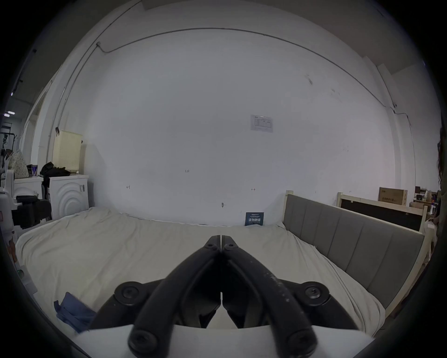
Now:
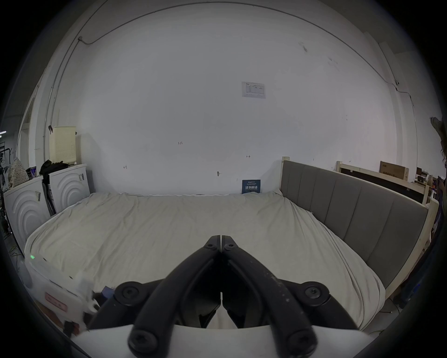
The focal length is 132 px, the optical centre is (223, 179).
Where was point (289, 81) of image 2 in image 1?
[295, 115]
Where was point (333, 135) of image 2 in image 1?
[335, 167]
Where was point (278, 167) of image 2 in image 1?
[281, 201]
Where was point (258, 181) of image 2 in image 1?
[262, 214]
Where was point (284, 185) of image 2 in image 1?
[287, 219]
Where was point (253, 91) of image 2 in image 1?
[261, 125]
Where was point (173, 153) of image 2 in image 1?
[179, 181]
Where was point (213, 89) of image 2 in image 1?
[223, 120]
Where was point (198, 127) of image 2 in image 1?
[206, 156]
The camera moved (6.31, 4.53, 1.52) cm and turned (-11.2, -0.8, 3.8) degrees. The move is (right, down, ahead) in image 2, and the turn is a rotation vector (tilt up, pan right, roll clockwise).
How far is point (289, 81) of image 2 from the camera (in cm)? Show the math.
Match in image 1: (295, 115)
Lens distortion: too large to triangulate
Depth ≈ 100.5 cm
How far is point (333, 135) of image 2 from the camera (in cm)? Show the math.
Match in image 1: (335, 167)
Lens distortion: too large to triangulate
Depth ≈ 114.5 cm
